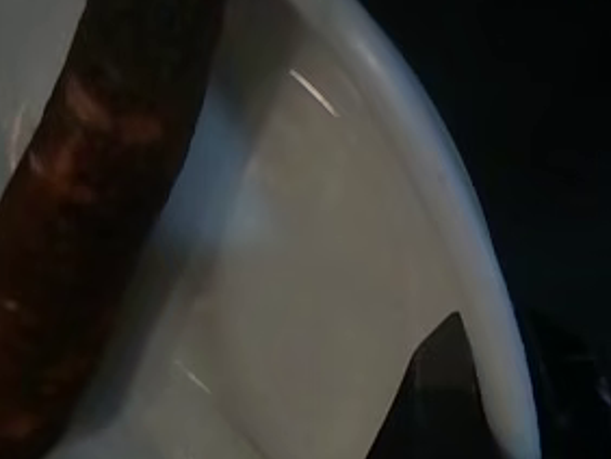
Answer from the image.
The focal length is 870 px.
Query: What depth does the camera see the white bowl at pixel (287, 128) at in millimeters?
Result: Approx. 121 mm
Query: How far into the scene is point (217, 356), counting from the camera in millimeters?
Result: Approx. 145 mm
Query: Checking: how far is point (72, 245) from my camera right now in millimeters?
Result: Approx. 130 mm
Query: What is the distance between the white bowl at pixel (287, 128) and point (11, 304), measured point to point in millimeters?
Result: Approx. 52 mm
